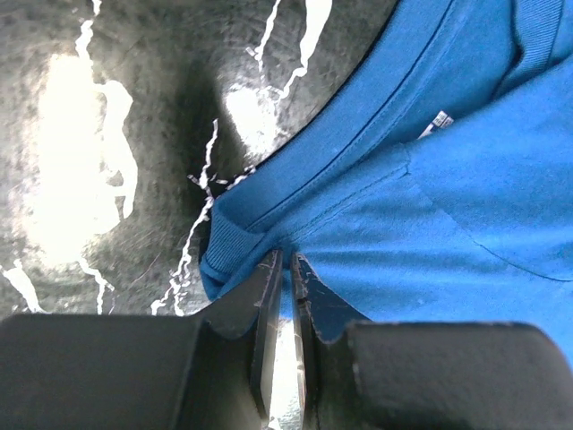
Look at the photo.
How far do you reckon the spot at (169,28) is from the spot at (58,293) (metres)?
0.103m.
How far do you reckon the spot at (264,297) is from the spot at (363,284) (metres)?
0.093m.
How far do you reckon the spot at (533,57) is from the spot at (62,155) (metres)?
0.185m.
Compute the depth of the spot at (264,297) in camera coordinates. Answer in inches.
3.9in.
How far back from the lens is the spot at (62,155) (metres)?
0.111m.
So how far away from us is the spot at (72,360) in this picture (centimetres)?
3.1cm.
